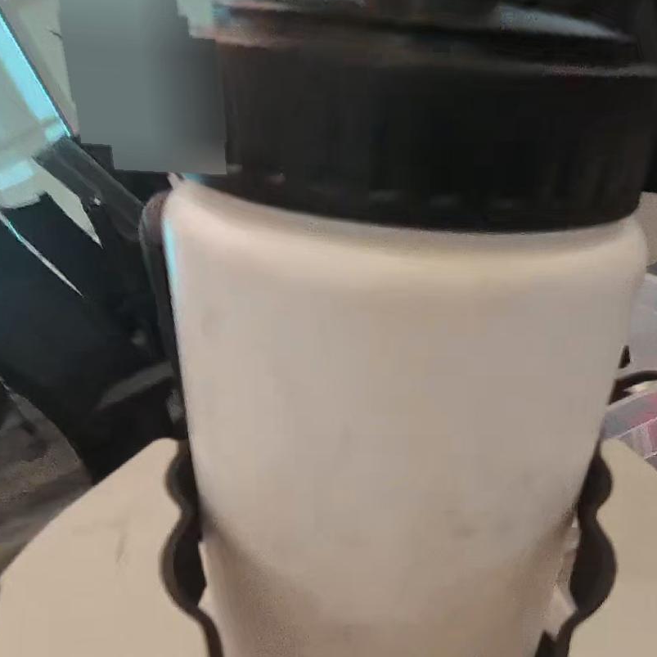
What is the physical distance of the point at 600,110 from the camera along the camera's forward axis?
8.2cm

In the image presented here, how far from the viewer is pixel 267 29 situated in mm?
84

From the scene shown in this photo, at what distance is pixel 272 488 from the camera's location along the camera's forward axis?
0.095 m

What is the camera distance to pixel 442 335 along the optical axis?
0.081 m

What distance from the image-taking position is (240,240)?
85 millimetres

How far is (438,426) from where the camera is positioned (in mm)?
85

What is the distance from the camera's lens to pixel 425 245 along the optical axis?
7.9 centimetres
